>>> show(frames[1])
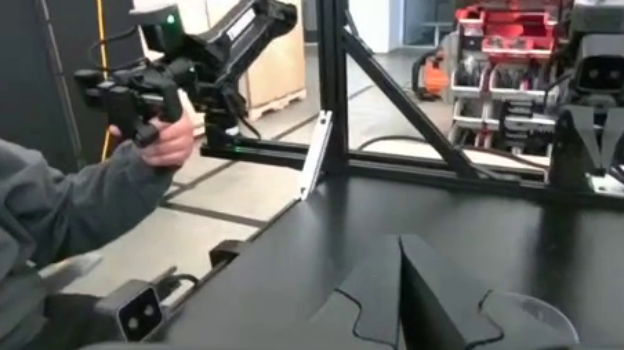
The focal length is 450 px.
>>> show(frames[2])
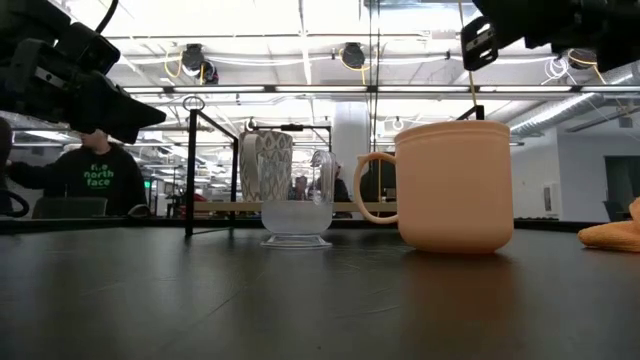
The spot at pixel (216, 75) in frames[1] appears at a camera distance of 69.9 cm.
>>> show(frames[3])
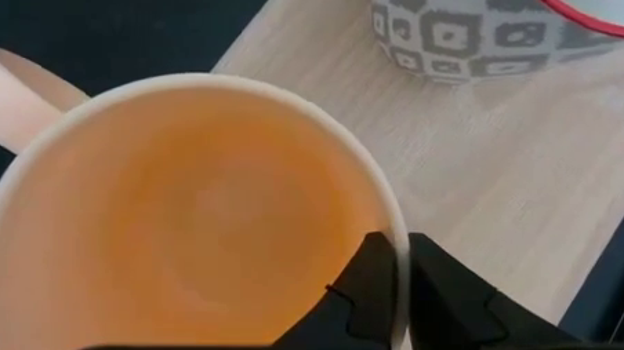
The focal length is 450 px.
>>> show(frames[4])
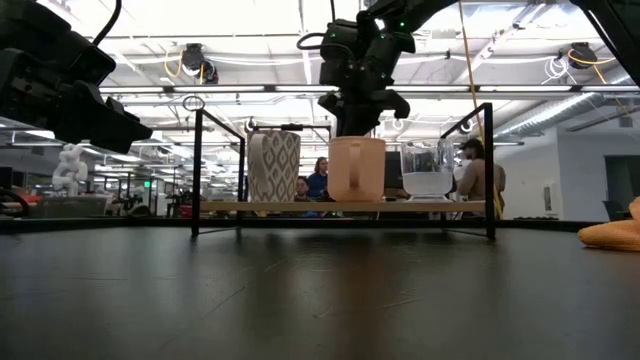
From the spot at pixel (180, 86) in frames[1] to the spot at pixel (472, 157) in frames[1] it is 44.6 cm.
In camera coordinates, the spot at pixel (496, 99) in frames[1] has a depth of 154.5 cm.
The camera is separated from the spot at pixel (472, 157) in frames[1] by 69.4 cm.
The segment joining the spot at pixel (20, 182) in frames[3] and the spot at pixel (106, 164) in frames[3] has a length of 2.0 cm.
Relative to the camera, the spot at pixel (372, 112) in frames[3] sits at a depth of 17.6 cm.
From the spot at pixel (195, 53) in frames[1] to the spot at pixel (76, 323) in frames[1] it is 41.9 cm.
